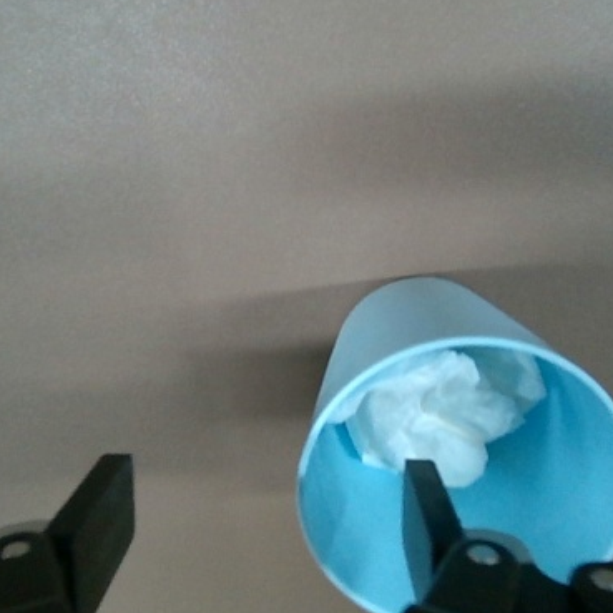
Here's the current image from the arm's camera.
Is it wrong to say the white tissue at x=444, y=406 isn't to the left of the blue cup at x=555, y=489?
yes
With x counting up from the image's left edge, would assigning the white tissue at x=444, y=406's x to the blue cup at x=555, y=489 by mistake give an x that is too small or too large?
too small
